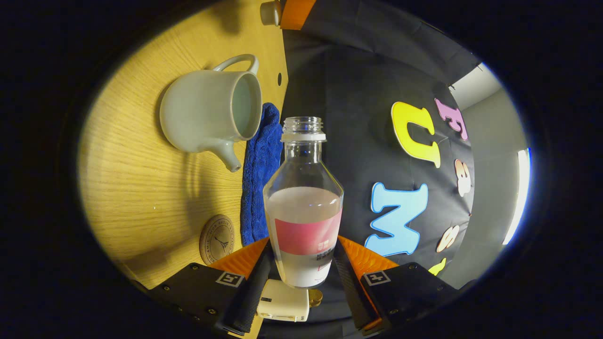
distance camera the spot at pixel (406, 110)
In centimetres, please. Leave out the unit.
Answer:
54.3
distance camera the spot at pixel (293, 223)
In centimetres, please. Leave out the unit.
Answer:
8.8
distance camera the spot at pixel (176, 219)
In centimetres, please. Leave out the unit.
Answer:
10.0
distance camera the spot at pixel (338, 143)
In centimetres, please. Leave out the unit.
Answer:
55.6
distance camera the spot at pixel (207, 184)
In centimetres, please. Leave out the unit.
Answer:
16.0
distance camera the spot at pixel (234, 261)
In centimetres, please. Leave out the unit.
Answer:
8.7
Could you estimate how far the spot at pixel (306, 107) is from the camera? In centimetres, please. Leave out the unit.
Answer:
54.9
